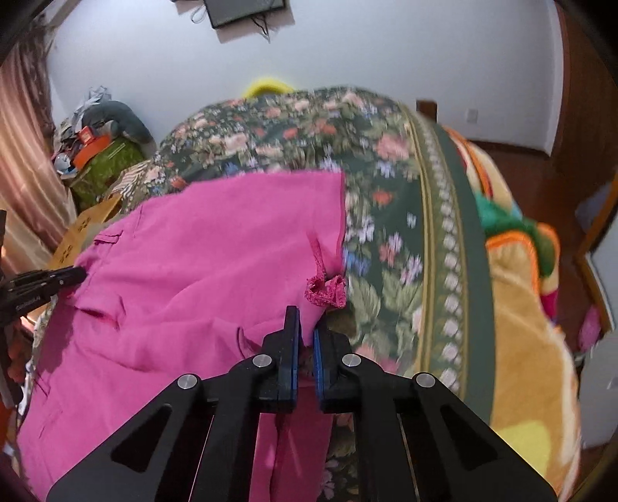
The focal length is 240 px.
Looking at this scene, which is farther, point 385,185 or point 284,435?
point 385,185

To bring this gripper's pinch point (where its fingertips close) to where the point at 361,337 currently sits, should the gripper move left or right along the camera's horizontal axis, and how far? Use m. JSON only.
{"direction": "right", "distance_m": 0.040}

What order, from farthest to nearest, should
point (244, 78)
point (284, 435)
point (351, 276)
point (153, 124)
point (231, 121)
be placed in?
point (153, 124) > point (244, 78) > point (231, 121) > point (351, 276) > point (284, 435)

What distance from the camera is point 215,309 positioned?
0.155 m

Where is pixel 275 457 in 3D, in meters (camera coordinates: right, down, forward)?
(-0.015, 0.113, 0.098)

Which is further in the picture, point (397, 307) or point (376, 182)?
point (376, 182)

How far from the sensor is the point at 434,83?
955mm

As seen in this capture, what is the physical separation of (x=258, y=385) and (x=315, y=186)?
0.179m

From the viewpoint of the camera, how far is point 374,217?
20.2 cm

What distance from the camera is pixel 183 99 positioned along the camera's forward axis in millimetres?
1105

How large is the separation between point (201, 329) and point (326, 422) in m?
0.098

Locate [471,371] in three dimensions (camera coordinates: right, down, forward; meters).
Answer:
(0.115, 0.078, 0.117)

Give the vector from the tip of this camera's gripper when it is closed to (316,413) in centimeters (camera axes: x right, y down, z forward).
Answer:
(0.7, 5.0, -1.9)

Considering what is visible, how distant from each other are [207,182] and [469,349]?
0.288 meters

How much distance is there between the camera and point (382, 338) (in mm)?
149

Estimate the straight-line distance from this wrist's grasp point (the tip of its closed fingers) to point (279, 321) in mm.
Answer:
19

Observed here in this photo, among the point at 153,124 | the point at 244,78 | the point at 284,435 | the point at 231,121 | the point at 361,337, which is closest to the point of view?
the point at 284,435

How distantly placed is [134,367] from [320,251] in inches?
6.82

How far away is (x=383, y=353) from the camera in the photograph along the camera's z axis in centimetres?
14.3

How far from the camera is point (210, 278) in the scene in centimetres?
17.1

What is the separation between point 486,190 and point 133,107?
188.2 centimetres

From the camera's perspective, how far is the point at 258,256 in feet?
0.581

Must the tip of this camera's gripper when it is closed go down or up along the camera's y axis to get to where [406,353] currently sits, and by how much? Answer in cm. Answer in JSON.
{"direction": "down", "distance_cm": 2.9}

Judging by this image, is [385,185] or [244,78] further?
[244,78]

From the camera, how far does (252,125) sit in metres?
0.480

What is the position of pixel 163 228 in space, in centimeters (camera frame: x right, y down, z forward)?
(-14.8, -3.0, 22.3)

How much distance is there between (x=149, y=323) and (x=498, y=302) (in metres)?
0.287
